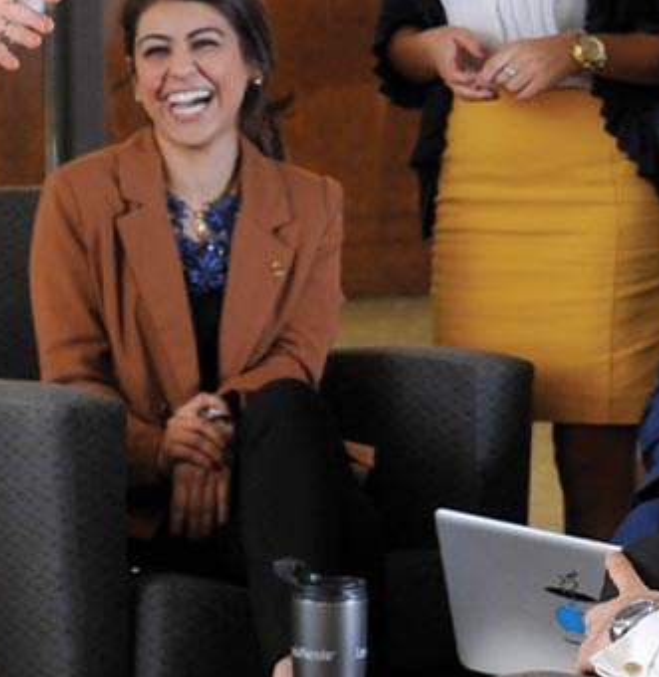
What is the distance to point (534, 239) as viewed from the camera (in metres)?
7.24

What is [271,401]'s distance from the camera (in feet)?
21.2

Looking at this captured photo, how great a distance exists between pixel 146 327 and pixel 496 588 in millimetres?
1070

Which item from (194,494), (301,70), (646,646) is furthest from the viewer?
(301,70)

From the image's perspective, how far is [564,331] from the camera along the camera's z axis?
7262 mm

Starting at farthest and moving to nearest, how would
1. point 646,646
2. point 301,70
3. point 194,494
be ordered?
point 301,70
point 194,494
point 646,646

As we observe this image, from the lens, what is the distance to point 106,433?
20.8ft

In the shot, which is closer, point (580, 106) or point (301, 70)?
point (580, 106)

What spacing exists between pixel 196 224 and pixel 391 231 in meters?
2.77

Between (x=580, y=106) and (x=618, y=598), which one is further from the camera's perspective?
(x=580, y=106)

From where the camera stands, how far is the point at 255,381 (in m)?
6.68

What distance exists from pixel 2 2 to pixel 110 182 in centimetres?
186

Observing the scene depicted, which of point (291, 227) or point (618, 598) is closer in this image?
point (618, 598)

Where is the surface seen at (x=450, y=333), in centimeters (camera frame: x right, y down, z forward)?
(18, -1, 747)

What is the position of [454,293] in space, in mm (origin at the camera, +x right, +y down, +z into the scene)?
(186, -66, 7431)

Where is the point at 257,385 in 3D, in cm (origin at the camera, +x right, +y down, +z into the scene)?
(-10, 6, 667)

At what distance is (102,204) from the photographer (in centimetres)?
679

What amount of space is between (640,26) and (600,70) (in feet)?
0.75

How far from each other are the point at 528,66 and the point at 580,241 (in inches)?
14.0

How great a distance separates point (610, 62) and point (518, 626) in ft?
4.82

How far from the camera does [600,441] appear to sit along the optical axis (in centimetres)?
739

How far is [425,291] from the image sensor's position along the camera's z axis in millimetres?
9466

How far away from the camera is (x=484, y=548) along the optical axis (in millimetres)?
5804
